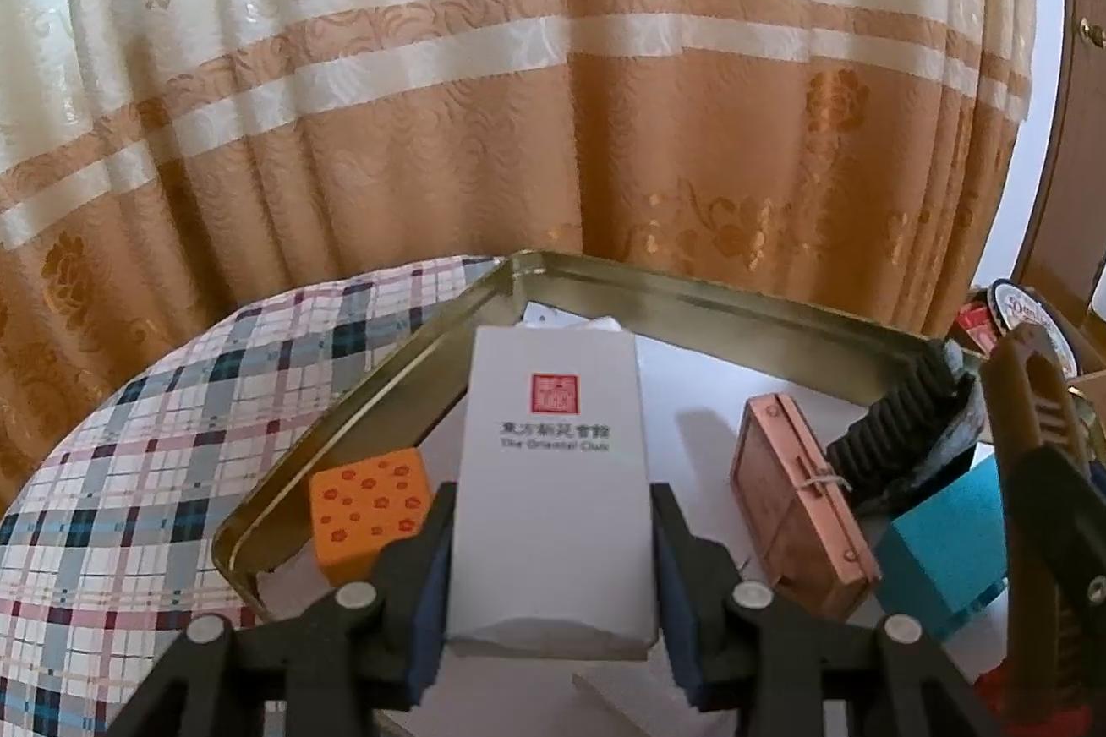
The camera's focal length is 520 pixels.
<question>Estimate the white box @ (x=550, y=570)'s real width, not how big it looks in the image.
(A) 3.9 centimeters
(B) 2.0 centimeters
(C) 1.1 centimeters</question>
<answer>A</answer>
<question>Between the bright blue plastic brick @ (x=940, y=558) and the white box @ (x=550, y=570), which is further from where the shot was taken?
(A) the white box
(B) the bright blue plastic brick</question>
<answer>B</answer>
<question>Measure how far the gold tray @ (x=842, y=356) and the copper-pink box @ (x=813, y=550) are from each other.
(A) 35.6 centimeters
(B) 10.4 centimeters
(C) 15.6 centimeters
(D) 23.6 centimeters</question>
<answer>B</answer>
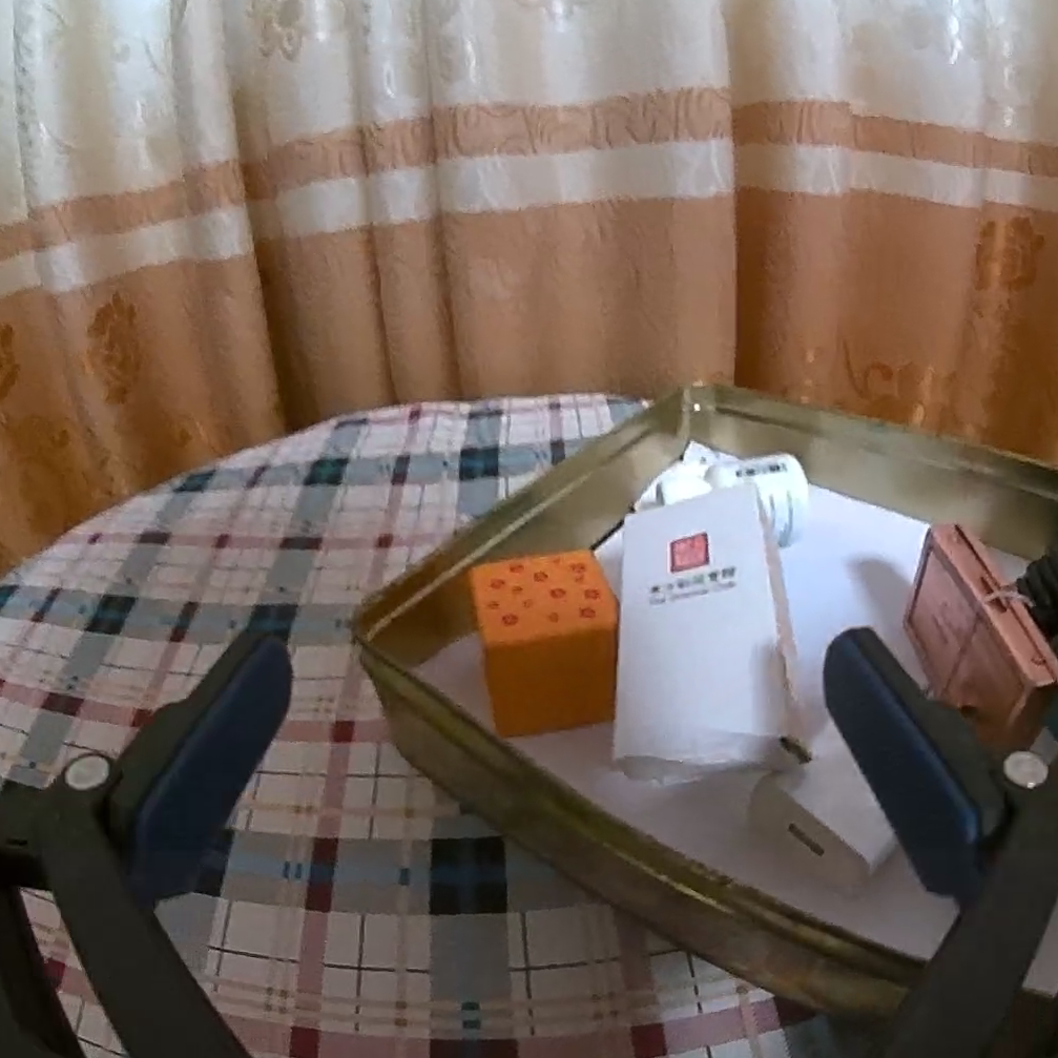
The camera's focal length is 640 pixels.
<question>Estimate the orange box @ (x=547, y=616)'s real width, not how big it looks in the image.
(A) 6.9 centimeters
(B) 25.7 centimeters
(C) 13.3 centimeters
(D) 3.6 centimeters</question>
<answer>D</answer>
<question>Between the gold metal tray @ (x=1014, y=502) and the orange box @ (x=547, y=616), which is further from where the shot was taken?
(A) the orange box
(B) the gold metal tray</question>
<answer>B</answer>
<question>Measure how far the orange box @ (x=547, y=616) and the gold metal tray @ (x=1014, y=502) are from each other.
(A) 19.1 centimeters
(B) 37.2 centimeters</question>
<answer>A</answer>
